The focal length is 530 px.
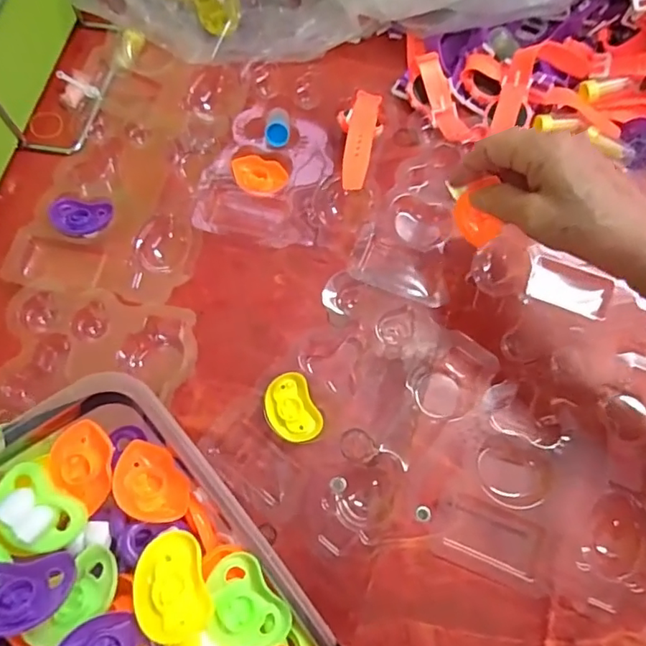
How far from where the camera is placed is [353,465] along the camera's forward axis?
0.359 metres

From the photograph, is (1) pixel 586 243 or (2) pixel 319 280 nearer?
(1) pixel 586 243

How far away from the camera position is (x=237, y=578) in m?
0.245

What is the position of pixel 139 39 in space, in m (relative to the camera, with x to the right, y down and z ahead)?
(-0.167, -0.259, 0.482)

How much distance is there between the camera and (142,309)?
0.372 meters

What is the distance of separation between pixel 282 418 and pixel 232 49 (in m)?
0.349

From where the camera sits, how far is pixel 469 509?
1.134ft

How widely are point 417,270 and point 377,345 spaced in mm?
72

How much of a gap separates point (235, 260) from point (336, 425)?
14.8cm

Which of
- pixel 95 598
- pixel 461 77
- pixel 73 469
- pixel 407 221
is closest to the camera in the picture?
pixel 95 598

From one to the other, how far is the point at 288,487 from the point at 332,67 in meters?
0.374

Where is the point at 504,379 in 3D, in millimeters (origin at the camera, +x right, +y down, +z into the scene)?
(130, 40, 378)

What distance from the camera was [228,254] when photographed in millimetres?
410

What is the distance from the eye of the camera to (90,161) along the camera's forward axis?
0.425 metres

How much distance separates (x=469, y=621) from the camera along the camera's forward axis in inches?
12.77

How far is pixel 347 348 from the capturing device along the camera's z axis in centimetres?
38.5

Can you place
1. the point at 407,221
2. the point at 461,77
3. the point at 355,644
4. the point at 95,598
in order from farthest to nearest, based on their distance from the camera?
the point at 461,77 → the point at 407,221 → the point at 355,644 → the point at 95,598

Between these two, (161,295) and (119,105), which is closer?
(161,295)

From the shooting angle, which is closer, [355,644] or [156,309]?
[355,644]

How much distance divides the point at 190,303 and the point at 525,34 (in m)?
0.382

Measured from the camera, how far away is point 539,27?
1.569 ft

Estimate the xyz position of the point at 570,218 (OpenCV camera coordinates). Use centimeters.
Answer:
(13.3, -5.6, 28.5)

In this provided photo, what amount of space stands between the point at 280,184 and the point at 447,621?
33.2 centimetres
